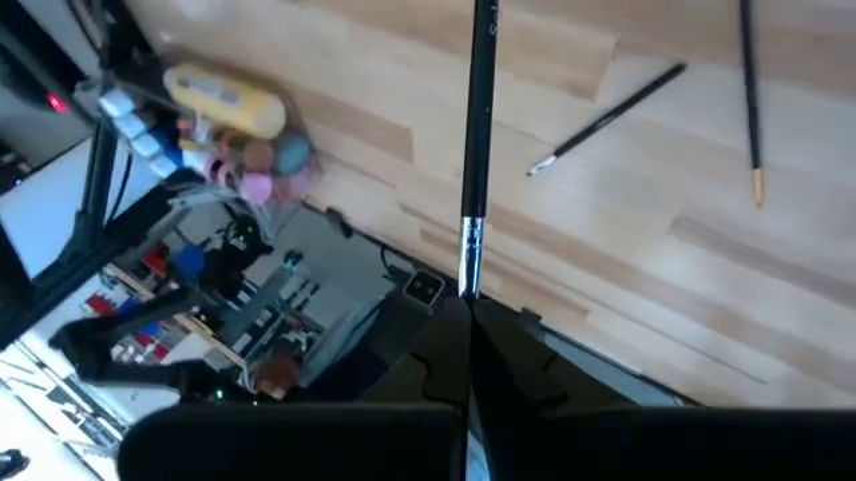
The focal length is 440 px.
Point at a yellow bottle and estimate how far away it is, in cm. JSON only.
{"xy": [233, 102], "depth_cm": 45.7}
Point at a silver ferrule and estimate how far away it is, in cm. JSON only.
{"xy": [471, 222], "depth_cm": 10.8}
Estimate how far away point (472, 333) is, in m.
0.086
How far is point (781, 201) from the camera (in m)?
0.257
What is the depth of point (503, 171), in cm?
37.1
